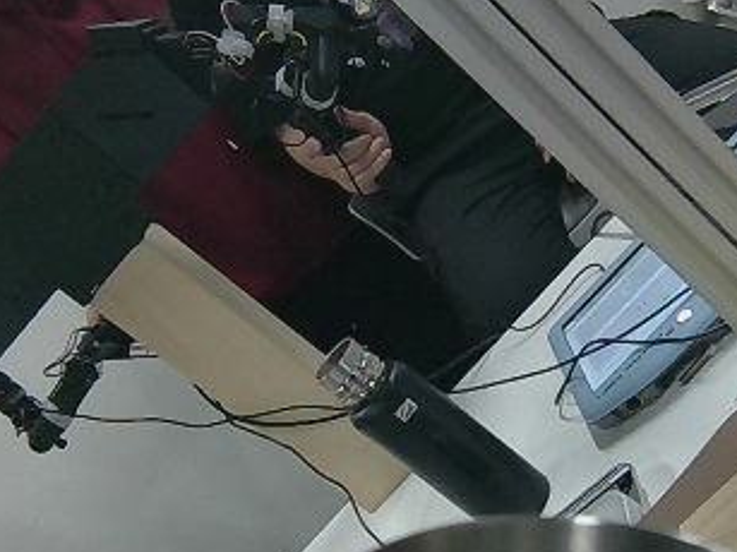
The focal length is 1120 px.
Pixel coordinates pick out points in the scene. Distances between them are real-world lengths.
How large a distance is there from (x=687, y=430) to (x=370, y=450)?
478mm

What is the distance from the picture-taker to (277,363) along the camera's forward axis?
1.228 meters

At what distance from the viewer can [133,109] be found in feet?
3.769

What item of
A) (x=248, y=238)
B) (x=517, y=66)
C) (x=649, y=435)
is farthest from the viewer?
(x=248, y=238)

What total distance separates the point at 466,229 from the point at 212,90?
42.7 centimetres

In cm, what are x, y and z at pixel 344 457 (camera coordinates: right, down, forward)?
(-2.7, 20.5, 125.5)

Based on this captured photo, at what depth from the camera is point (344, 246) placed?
1.791 metres

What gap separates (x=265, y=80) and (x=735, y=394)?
0.660 meters

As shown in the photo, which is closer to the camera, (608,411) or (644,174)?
(644,174)

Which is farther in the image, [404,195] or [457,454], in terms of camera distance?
[404,195]

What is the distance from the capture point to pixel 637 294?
3.378 feet

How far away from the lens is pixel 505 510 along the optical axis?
37.44 inches

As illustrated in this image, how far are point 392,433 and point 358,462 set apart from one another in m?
0.339

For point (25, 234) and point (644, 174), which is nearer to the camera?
point (644, 174)

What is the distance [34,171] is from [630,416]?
0.637 m

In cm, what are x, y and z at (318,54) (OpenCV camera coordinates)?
(-5.2, -23.3, 121.5)

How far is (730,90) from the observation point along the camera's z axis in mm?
1003

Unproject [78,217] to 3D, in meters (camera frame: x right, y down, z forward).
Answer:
(-0.295, -0.058, 1.174)

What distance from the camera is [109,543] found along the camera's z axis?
266.5 centimetres

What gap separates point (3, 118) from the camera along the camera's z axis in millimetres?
1803

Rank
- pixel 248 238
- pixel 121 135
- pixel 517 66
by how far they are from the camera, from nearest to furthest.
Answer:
pixel 517 66, pixel 121 135, pixel 248 238

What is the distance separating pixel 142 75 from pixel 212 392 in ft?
1.115

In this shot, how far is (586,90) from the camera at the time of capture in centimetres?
54.0
